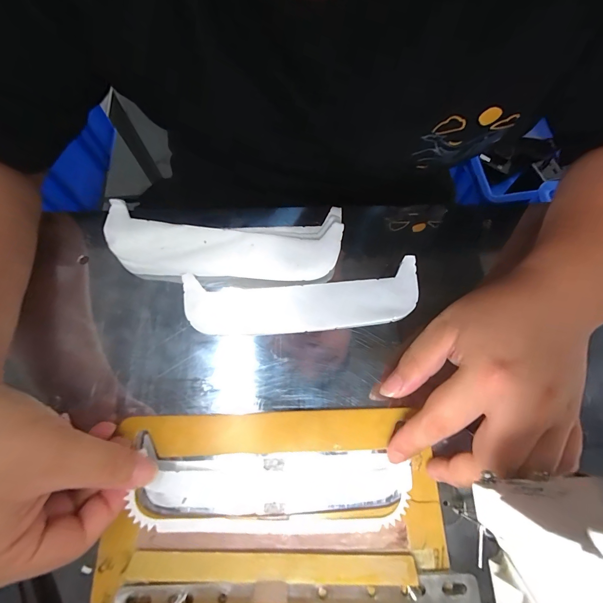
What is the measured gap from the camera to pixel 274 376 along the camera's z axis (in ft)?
0.830

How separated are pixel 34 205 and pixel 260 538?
0.326m

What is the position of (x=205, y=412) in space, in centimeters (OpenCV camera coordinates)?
(-7.3, 8.5, 24.6)

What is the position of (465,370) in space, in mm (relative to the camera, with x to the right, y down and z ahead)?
(98, 41, 193)

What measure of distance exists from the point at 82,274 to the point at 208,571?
250 millimetres

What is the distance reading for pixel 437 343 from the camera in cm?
22.0

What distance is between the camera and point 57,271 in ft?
0.924

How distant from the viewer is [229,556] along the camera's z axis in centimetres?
20.6

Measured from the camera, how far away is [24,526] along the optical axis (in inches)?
6.21

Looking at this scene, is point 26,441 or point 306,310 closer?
point 26,441

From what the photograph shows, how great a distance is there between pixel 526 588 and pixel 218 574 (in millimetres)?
169

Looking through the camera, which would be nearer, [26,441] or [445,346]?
[26,441]

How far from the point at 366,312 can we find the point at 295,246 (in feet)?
0.267

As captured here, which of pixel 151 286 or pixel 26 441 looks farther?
pixel 151 286

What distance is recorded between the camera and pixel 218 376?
0.254 metres

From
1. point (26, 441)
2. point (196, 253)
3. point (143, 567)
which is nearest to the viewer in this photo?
point (26, 441)

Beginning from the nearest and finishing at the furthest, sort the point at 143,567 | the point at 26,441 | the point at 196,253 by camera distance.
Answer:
the point at 26,441 → the point at 143,567 → the point at 196,253

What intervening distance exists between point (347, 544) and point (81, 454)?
173 mm

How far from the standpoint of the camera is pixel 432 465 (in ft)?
0.711

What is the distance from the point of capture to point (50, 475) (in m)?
0.163

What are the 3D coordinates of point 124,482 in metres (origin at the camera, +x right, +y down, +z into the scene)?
(-0.106, 0.109, 0.193)

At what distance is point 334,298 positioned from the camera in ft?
0.893

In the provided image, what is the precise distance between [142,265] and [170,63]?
148mm
